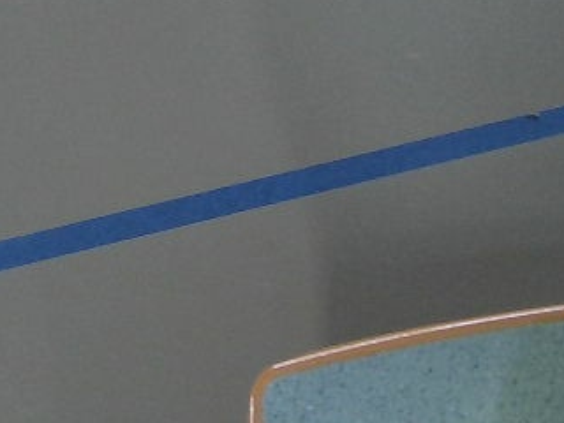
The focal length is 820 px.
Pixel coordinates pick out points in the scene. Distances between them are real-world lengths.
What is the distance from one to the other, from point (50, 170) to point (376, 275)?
0.400 feet

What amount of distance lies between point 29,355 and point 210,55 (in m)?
0.124

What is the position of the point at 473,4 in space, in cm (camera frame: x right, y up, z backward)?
(7.4, 8.0, -31.6)

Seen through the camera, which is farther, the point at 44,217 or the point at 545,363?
the point at 44,217

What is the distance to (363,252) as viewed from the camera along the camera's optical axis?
299 millimetres

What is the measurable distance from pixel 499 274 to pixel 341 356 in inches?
3.97

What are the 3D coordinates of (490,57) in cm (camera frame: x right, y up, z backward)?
(8.0, 5.9, -31.5)

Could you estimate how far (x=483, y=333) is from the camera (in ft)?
0.783

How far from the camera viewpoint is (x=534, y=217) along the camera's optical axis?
1.016 feet

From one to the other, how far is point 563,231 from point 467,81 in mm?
65

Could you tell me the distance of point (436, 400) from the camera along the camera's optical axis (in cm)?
24.2

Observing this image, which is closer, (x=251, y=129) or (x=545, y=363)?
(x=545, y=363)

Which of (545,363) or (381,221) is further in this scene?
(381,221)

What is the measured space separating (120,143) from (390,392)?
0.415 feet

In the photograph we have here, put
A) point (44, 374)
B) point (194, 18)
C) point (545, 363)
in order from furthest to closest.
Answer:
point (194, 18) > point (44, 374) > point (545, 363)

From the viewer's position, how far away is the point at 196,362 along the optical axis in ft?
0.937

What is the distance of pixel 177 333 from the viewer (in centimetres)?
28.6

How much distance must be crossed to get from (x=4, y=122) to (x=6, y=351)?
7.9 cm

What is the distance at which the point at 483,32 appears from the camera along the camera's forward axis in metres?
0.316

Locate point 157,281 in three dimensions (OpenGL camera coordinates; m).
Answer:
(-0.043, -0.024, -0.286)

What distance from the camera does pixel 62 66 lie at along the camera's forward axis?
28.9 cm

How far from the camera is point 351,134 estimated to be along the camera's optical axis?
0.994 ft

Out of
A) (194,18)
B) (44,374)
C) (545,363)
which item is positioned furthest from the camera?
(194,18)
